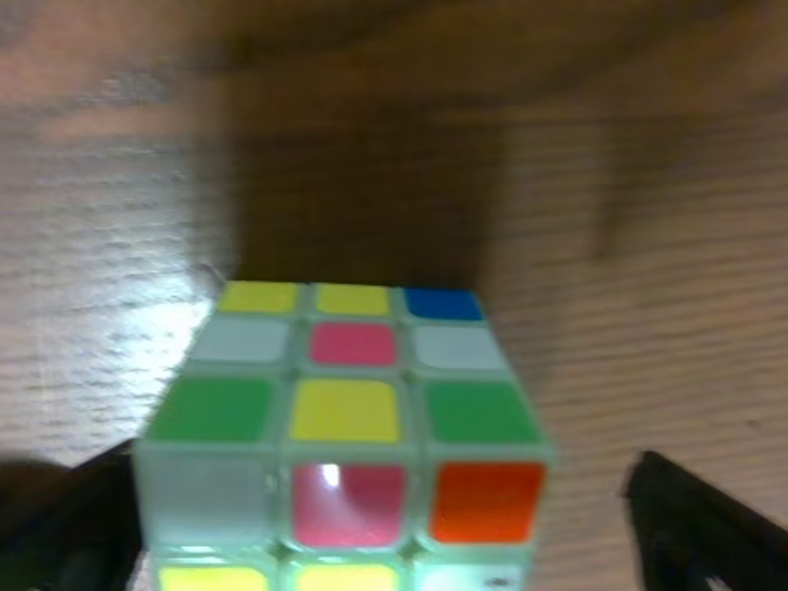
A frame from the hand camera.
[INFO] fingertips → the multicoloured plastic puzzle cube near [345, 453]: 3.0 centimetres
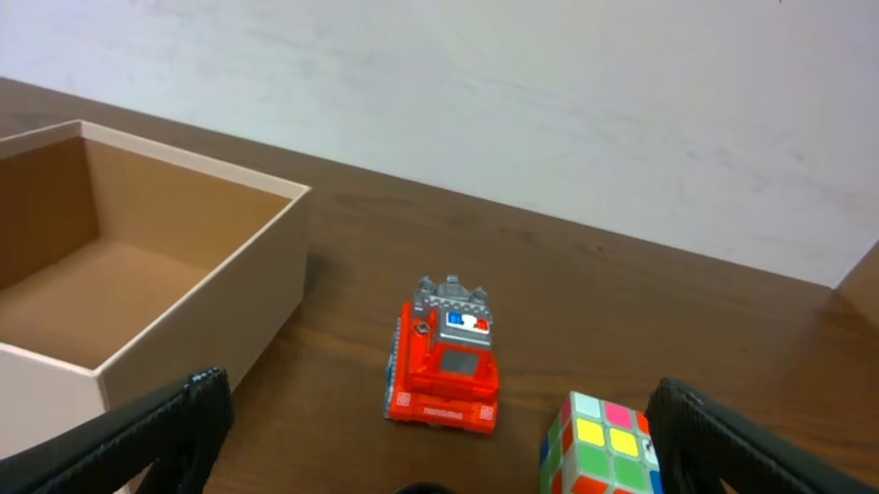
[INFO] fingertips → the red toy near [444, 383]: 17.8 centimetres
